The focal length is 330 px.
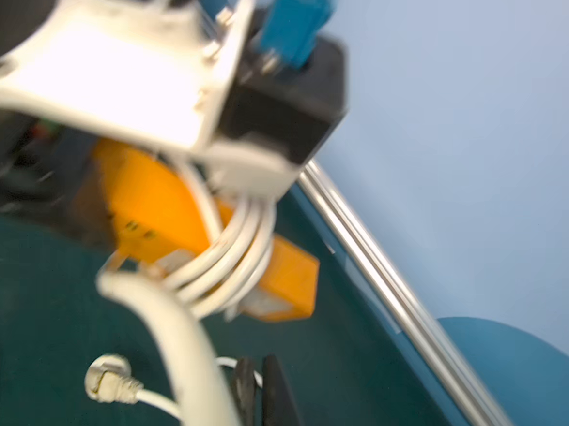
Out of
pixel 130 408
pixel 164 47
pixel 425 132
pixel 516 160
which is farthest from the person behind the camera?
pixel 425 132

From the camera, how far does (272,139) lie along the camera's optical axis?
0.101m

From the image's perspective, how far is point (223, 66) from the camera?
0.277 ft

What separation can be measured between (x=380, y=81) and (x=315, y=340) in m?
0.331

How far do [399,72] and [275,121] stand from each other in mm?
386

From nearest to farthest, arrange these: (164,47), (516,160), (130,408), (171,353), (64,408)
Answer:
(171,353) < (164,47) < (64,408) < (130,408) < (516,160)

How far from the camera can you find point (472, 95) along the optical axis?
388 mm

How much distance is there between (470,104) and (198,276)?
38.7 cm

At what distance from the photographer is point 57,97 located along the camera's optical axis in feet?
0.259

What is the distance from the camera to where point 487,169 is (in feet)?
1.318

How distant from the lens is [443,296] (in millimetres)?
477

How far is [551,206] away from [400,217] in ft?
0.522

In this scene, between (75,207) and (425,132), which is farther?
(425,132)

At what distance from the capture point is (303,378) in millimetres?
411

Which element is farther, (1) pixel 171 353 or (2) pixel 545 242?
(2) pixel 545 242

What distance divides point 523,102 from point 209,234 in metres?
0.384

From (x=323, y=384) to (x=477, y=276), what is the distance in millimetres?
232

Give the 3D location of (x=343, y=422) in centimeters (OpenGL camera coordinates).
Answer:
(6.8, -23.4, -41.3)

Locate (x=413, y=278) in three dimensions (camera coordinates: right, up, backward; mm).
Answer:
(181, -87, -495)

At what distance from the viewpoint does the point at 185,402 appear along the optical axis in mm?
61

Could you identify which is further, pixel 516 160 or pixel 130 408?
pixel 516 160

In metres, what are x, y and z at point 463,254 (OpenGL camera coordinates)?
(0.226, -0.048, -0.447)

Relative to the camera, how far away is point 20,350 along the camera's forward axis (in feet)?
0.865
